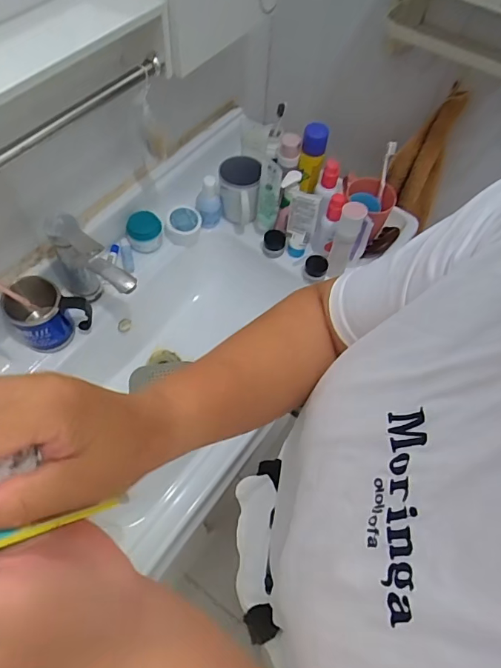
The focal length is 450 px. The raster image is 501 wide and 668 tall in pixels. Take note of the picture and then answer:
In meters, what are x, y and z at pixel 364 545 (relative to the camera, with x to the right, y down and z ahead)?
(0.062, 0.115, 0.246)

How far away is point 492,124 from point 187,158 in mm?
551

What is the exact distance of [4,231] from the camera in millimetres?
706

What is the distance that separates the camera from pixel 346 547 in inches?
10.08

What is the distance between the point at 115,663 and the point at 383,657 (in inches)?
5.01

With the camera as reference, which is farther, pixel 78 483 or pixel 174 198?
pixel 174 198

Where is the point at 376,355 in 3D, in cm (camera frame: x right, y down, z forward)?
(8.6, 1.4, 30.9)

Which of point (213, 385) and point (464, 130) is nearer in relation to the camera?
point (213, 385)

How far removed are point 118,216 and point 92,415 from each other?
672mm

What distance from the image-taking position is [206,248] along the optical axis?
2.909 feet

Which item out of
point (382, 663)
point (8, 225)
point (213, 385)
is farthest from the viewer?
point (8, 225)

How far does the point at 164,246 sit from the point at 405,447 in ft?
2.32

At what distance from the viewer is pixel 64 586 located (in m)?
0.20

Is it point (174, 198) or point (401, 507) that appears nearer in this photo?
point (401, 507)

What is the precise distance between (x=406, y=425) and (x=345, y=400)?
0.188 ft

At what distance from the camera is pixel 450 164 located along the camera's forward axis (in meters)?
0.86

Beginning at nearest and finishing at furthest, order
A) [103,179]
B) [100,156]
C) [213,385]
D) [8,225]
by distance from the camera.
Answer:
[213,385], [8,225], [100,156], [103,179]

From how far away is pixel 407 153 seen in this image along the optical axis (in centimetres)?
87.8

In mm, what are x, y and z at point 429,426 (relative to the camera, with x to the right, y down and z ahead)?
(96, 50, 244)

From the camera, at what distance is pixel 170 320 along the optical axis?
2.896 feet

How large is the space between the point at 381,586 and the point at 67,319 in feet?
2.20

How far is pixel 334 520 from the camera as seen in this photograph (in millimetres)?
275

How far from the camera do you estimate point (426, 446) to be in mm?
241
